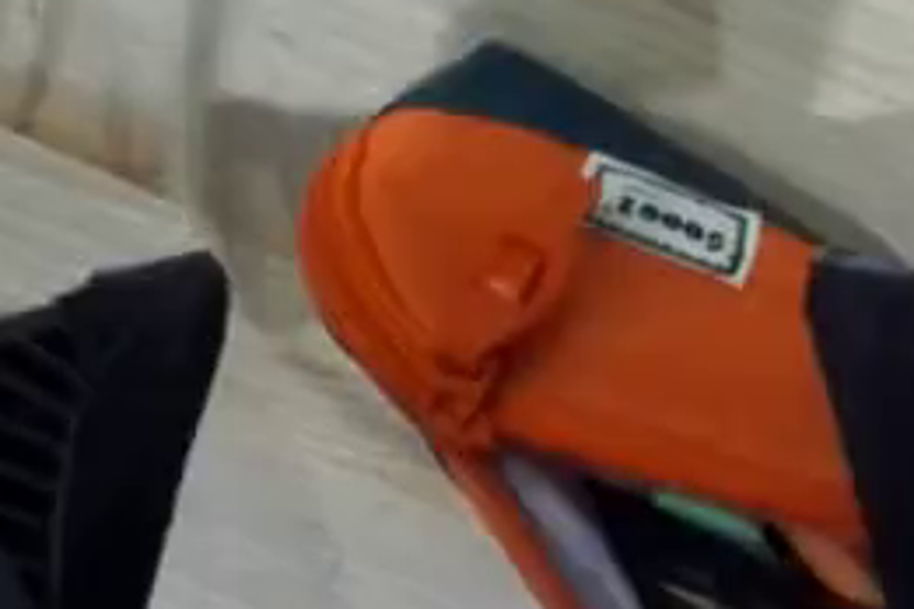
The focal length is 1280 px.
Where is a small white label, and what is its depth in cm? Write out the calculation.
Location: (681, 225)
Opposite edges: (597, 193), (754, 252)
Apparent size = sqrt((754 - 597)^2 + (252 - 193)^2) = 168 px
True size: about 3.4 cm
Depth = focal length * true size / apparent size = 1280 * 3.4 / 168 = 25.9 cm
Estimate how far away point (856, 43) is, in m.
0.286
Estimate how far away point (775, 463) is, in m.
0.209
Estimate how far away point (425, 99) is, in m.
0.273
